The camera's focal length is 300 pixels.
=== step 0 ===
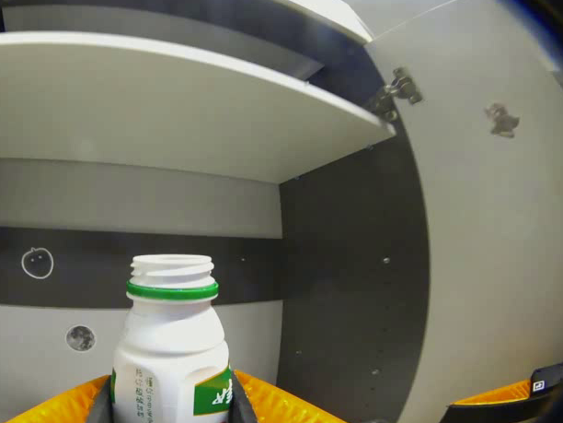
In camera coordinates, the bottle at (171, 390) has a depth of 8 cm.
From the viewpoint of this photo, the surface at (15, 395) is 20 cm away.
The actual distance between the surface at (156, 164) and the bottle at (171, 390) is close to 39 cm.
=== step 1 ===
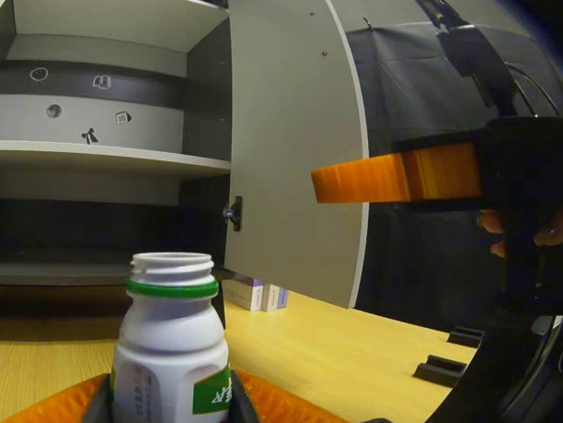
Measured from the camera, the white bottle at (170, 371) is 8 cm away.
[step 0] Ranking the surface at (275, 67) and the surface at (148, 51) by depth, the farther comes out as the surface at (275, 67).
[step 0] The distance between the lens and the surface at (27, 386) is 22 cm.
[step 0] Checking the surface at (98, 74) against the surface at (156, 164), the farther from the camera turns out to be the surface at (156, 164).
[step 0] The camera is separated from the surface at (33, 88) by 17 cm.
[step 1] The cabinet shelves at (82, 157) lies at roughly 38 cm from the camera.
